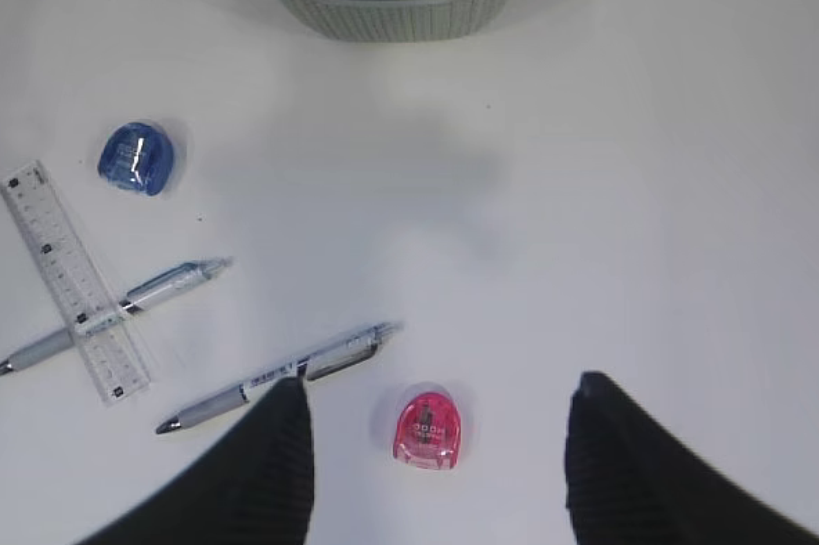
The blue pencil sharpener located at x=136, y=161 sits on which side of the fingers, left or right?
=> For the blue pencil sharpener located at x=136, y=161, it's left.
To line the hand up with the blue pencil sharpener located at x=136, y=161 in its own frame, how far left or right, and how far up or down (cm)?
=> To line the gripper up with the blue pencil sharpener located at x=136, y=161 in its own frame, it should move 17.0 cm left and 4.5 cm down.
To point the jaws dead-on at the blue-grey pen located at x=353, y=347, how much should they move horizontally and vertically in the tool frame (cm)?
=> The sideways and vertical offset from the gripper's axis to the blue-grey pen located at x=353, y=347 is 4.3 cm left and 14.0 cm down.
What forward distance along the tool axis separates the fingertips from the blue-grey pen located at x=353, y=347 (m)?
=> Approx. 0.237 m.
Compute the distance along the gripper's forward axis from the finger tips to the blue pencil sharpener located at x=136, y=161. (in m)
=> 0.293 m forward.
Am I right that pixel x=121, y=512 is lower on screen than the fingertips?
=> Yes.
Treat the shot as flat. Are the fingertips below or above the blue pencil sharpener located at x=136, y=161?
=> In the shot, the fingertips are below the blue pencil sharpener located at x=136, y=161.
